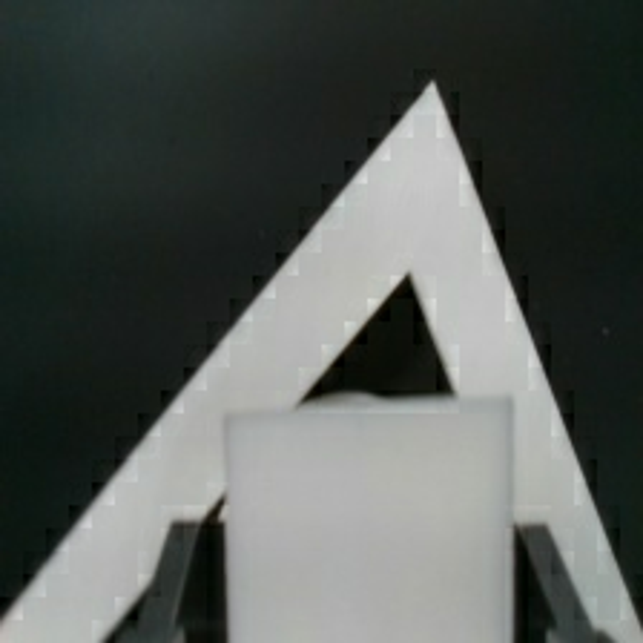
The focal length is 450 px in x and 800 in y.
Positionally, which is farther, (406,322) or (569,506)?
(406,322)

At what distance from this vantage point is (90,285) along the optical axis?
0.167 metres

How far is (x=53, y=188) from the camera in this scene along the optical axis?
0.546ft

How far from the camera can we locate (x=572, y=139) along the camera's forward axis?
5.75 inches

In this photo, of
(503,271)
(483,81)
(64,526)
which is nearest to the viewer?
(503,271)

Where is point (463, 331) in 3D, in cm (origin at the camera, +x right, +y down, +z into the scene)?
(3.8, 0.2, 12.4)

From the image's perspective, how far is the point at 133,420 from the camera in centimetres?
16.7

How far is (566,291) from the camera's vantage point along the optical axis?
148mm

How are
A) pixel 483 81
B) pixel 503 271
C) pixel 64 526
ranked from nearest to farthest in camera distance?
pixel 503 271
pixel 483 81
pixel 64 526

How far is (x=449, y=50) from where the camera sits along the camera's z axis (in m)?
0.149

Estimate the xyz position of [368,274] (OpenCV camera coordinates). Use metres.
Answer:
(0.012, -0.007, 0.127)

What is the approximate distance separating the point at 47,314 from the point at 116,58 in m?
0.059

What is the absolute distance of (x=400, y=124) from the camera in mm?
125

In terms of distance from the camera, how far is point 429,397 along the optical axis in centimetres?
15.5

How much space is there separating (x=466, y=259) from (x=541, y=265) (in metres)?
0.041

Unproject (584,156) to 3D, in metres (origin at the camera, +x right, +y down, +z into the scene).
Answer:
(0.083, -0.029, 0.146)

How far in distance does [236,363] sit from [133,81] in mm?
75

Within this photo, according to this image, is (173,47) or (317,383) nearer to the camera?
(317,383)

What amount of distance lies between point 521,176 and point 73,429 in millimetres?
167

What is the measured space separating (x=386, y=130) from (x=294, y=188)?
3.3 cm

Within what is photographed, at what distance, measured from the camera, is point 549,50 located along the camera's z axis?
0.478 feet

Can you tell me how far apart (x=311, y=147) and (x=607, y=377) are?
10.6 centimetres

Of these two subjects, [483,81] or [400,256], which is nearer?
[400,256]
